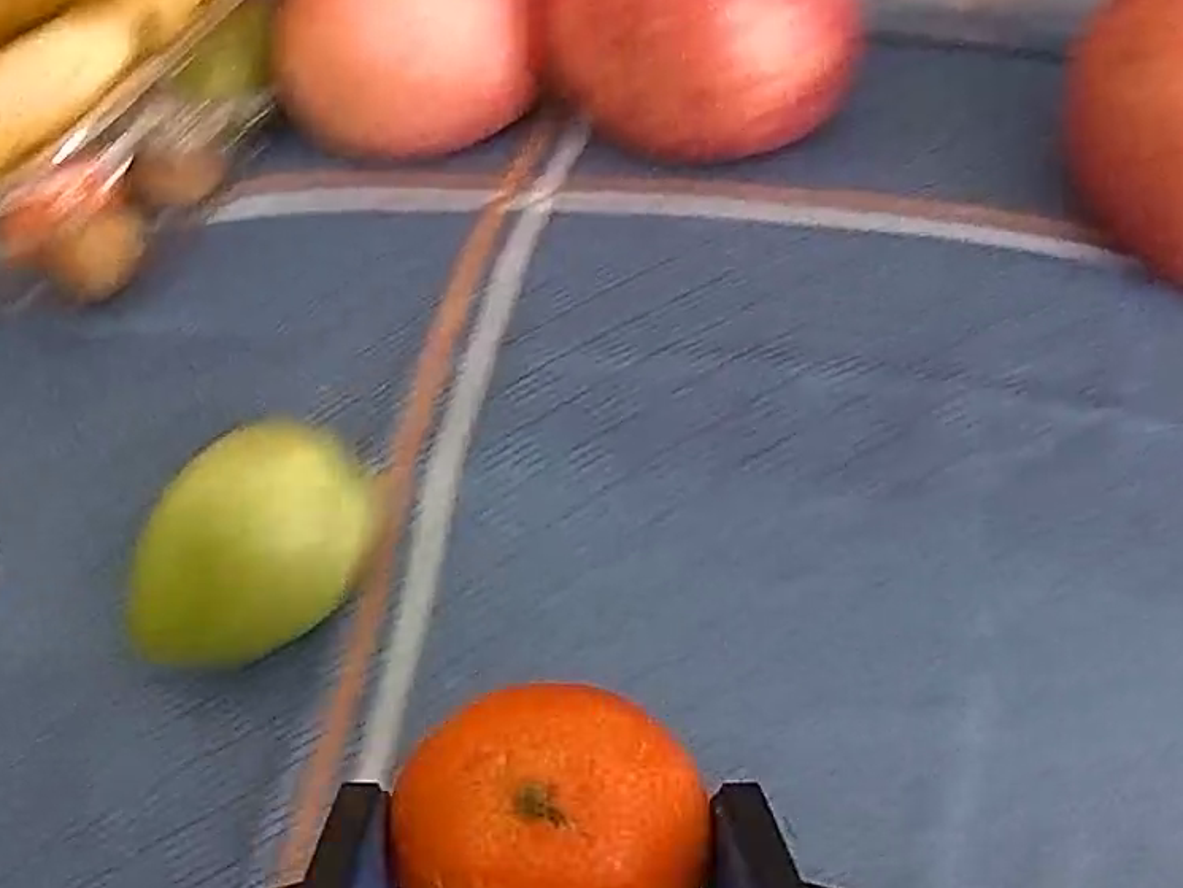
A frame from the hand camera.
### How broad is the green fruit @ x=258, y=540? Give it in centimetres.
3.8 centimeters

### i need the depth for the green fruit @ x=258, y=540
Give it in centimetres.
16.8 centimeters

